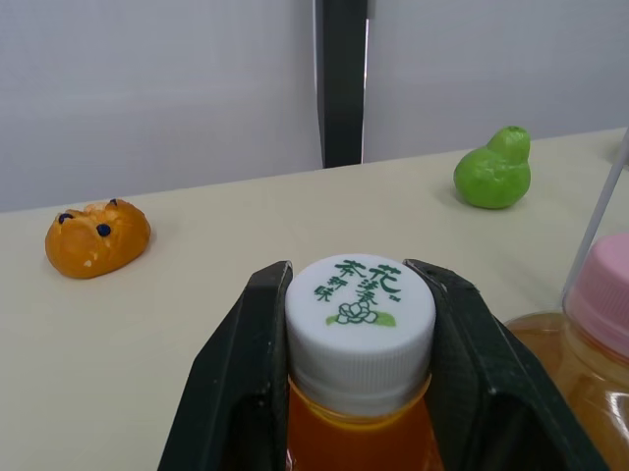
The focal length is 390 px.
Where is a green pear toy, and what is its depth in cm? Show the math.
Pixel: (492, 176)
Edge pixels: (482, 147), (519, 198)
Apparent size = sqrt((519 - 482)^2 + (198 - 147)^2) = 63 px
Real size ≈ 6.5 cm
Distance = focal length * real size / apparent size = 390 * 6.5 / 63 = 40.2 cm
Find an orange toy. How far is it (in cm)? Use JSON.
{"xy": [92, 240], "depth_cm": 32.4}
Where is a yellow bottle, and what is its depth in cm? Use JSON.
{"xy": [359, 309], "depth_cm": 7.5}
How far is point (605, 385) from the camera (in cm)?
8.1
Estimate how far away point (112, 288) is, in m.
0.32
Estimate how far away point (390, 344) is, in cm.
6.7
